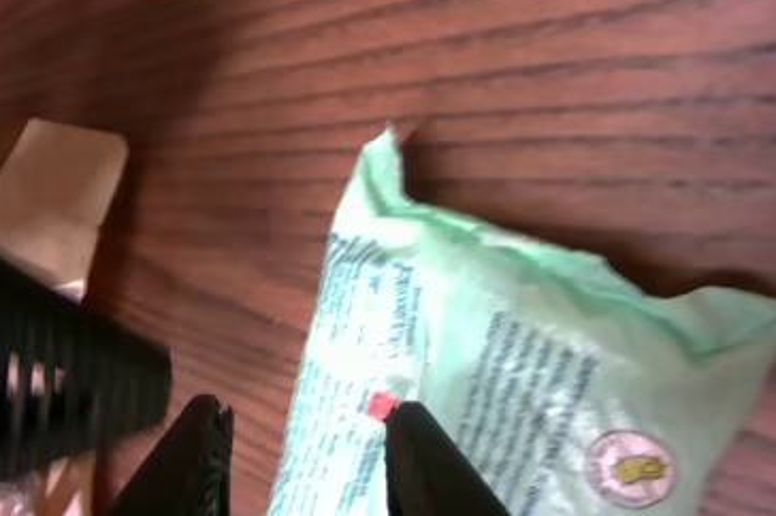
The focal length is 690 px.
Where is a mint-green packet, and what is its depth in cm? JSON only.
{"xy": [587, 382], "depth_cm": 10.8}
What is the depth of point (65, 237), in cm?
20.0
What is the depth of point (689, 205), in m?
0.12
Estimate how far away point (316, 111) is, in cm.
16.6
